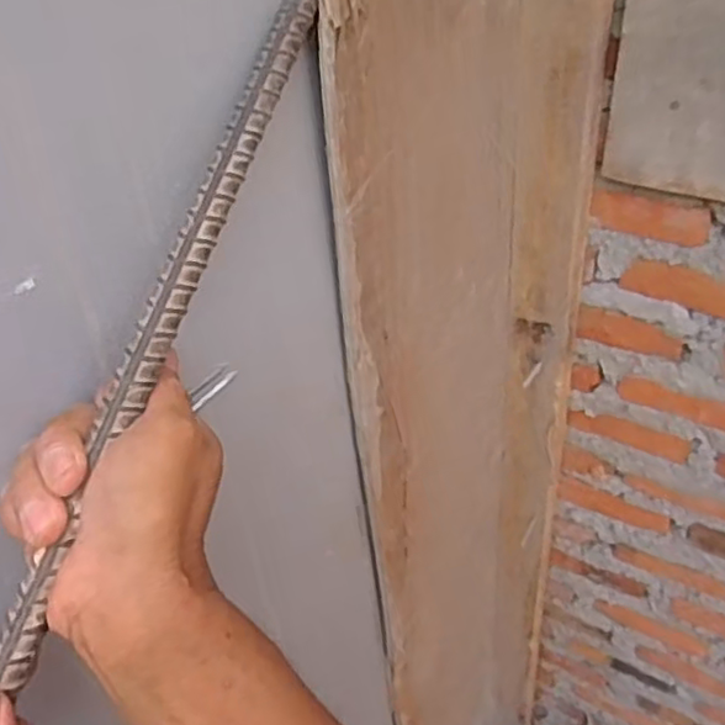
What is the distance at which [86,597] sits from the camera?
0.914ft

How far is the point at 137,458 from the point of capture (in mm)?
288

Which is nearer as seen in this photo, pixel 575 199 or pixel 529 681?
pixel 575 199

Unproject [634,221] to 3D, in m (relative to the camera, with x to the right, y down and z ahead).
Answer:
(0.234, -0.122, 0.679)

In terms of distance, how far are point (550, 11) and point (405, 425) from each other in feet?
1.068

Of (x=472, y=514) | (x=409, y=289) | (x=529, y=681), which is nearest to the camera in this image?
(x=409, y=289)

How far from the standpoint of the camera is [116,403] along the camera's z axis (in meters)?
0.312

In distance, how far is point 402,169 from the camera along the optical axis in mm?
500

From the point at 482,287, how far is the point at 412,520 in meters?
0.215

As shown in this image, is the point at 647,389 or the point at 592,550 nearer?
the point at 647,389

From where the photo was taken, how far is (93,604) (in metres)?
0.279

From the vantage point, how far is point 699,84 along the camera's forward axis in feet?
1.896

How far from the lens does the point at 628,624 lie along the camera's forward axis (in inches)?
39.41

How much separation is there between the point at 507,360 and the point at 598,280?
11.9cm

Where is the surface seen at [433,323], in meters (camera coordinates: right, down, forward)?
(0.057, -0.031, 0.628)

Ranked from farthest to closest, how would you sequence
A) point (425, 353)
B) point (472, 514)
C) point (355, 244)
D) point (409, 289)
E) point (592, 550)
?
point (592, 550), point (472, 514), point (425, 353), point (409, 289), point (355, 244)

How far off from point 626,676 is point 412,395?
68.7cm

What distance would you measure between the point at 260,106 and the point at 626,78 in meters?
0.368

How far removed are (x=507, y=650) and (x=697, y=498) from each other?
1.426 feet

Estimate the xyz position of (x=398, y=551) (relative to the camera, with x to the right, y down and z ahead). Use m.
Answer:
(0.031, 0.163, 0.672)

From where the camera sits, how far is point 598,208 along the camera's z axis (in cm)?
68.8

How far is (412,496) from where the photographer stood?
665mm

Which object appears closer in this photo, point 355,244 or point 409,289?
point 355,244
